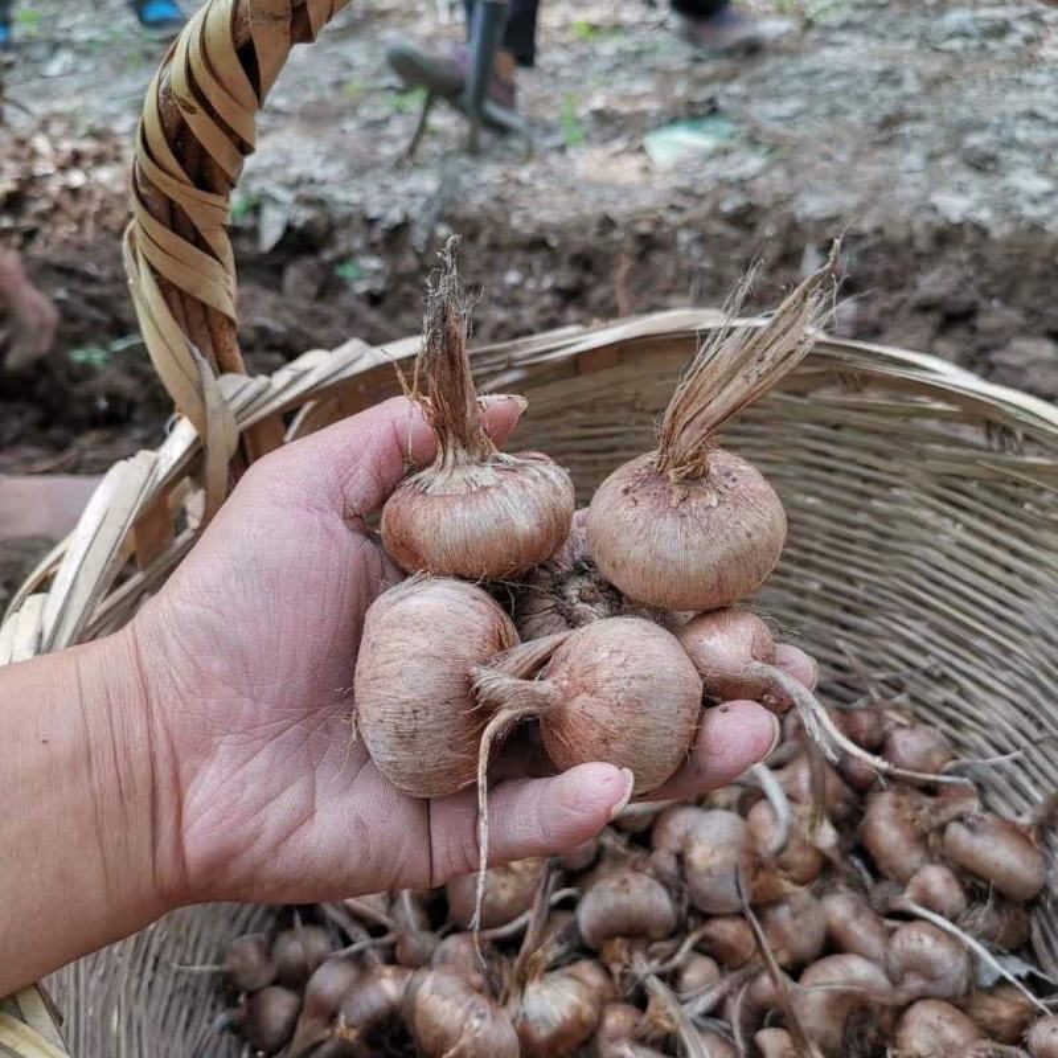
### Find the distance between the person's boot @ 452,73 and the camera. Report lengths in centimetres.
Its depth is about 311.5 centimetres.

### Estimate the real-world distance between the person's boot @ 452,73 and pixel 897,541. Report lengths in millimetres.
They're about 1728 millimetres apart.

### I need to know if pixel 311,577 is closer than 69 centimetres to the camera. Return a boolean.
False

